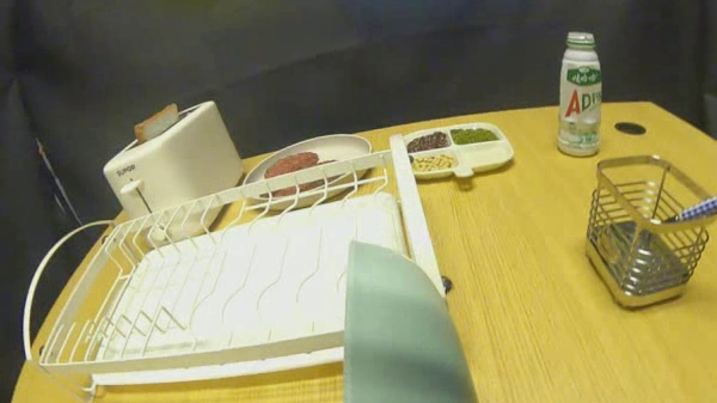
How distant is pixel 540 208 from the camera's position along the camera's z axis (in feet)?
1.345

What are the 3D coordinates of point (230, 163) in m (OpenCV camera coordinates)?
(-0.228, -0.082, 0.662)

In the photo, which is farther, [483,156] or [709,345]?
[483,156]

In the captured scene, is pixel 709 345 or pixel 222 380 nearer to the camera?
pixel 709 345

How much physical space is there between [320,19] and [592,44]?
515 millimetres

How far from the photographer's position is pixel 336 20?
28.08 inches

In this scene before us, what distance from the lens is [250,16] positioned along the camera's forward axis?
0.697 meters

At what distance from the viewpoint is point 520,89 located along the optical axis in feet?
2.567

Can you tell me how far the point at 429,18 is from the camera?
71.0 centimetres

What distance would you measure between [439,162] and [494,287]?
257 millimetres

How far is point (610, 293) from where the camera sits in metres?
0.270

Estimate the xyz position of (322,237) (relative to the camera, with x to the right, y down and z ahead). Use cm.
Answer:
(-4.3, 4.6, 45.2)

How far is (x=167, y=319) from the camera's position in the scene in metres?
0.400

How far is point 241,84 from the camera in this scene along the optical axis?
2.554 ft

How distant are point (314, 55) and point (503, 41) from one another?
388 mm

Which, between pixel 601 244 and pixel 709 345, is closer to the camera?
pixel 709 345

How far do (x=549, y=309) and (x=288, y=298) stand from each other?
0.247 m

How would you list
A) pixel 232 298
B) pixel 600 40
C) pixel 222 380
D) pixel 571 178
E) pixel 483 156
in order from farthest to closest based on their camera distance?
1. pixel 600 40
2. pixel 483 156
3. pixel 571 178
4. pixel 232 298
5. pixel 222 380

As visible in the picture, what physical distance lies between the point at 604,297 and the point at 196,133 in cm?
58.3

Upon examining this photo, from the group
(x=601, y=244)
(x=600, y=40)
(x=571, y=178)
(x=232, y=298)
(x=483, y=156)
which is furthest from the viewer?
(x=600, y=40)

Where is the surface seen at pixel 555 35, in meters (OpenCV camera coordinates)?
(0.389, -0.438, 0.707)

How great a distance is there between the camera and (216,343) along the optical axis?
0.347 metres

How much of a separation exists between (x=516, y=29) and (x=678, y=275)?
27.51 inches
